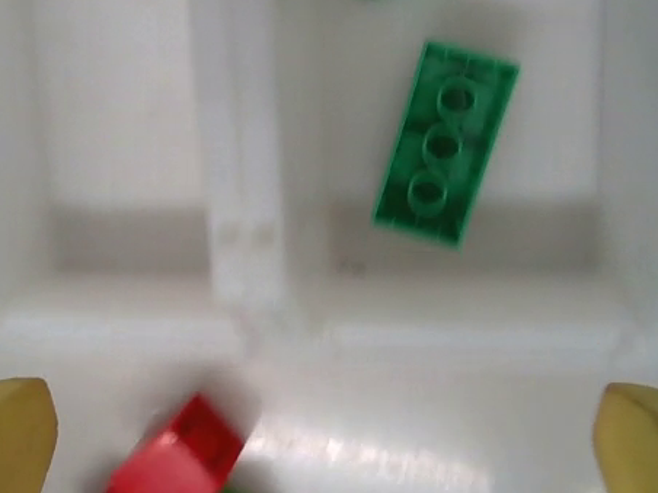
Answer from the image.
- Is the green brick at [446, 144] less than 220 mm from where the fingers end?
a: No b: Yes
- b
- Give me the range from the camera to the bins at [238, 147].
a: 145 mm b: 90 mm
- a
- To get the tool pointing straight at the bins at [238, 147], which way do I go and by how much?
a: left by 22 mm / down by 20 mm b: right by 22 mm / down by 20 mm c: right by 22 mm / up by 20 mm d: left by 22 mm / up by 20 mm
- d
